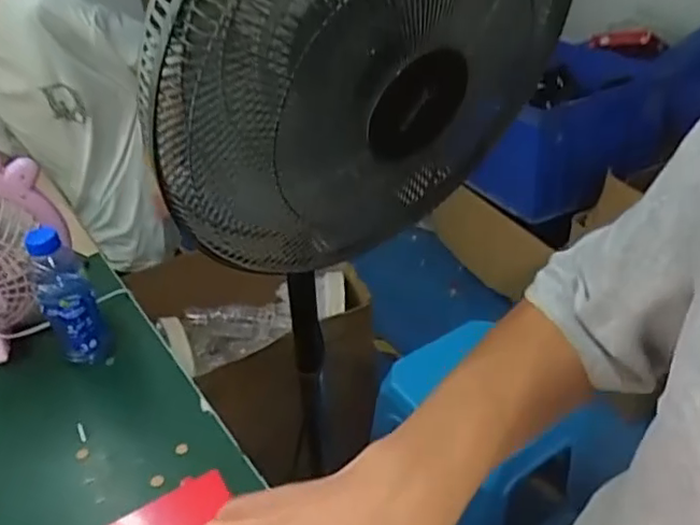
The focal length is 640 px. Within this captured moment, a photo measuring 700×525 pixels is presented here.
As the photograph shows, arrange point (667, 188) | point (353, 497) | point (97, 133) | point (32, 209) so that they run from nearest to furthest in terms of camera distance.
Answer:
point (353, 497) < point (667, 188) < point (32, 209) < point (97, 133)

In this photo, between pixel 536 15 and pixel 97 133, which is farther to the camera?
pixel 97 133

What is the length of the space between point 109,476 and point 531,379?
1.997ft

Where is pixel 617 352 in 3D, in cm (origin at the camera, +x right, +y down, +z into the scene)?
(14.6, 4.9, 34.8)

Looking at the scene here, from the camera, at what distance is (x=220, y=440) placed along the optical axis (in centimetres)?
80.0

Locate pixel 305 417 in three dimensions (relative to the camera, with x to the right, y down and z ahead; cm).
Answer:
(-8.2, 28.8, 118.3)

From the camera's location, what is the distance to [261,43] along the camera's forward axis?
0.57 meters

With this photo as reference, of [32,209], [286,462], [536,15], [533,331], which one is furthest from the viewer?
[286,462]

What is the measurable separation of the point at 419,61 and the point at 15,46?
1108 millimetres

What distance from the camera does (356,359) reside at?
4.434ft

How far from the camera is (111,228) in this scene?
1.42 meters

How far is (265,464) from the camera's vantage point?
46.64 inches

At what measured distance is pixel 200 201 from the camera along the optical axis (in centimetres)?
65.9

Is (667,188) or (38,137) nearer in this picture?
(667,188)

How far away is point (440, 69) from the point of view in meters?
0.55

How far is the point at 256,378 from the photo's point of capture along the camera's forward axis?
116.0 cm

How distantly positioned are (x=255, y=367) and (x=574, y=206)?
1.04 meters

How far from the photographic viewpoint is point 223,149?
61.7 cm

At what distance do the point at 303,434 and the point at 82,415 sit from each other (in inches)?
18.36

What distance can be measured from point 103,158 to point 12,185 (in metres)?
0.53

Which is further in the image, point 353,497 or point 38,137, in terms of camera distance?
point 38,137

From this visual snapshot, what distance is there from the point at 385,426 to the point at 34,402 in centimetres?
61.8

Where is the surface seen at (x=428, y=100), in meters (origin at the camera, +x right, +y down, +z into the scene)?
(0.070, -0.144, 0.567)
